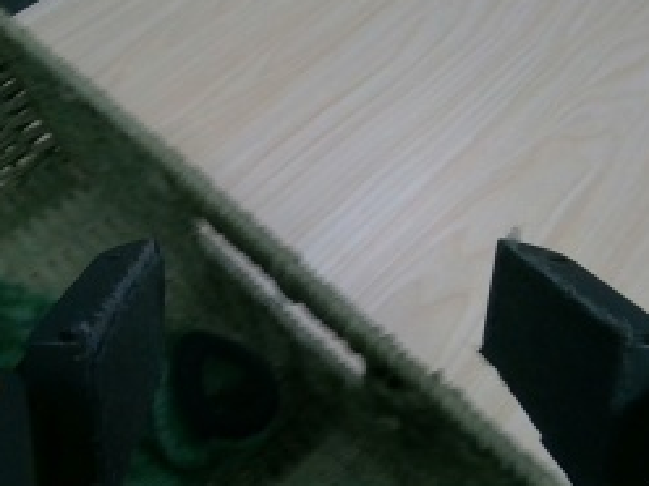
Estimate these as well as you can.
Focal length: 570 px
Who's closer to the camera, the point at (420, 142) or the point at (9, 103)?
point at (9, 103)
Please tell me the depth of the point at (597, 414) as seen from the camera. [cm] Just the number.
7.8
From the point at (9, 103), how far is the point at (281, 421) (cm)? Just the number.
20.9
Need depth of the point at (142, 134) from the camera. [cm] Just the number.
17.8
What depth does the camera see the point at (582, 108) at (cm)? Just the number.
34.9
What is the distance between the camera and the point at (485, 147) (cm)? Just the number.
33.2
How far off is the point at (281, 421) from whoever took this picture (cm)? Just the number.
24.6
